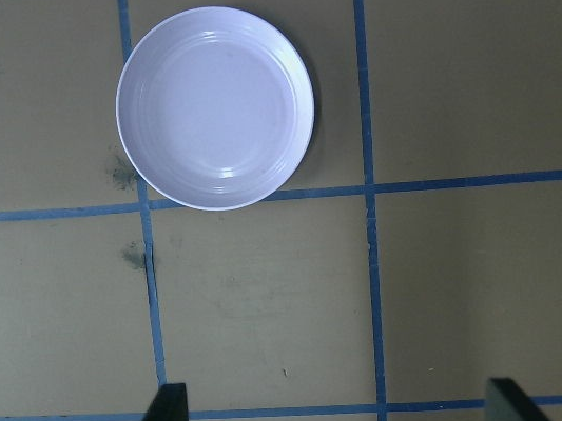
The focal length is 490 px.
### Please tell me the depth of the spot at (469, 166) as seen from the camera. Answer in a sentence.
Its depth is about 49.0 cm.

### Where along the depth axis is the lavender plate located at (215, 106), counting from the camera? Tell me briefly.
50.6 cm or so.

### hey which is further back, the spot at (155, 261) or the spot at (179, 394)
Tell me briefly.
the spot at (155, 261)

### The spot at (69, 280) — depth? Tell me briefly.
Maybe 54.5 cm.

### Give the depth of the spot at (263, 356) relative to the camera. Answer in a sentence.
It's about 53.2 cm away.

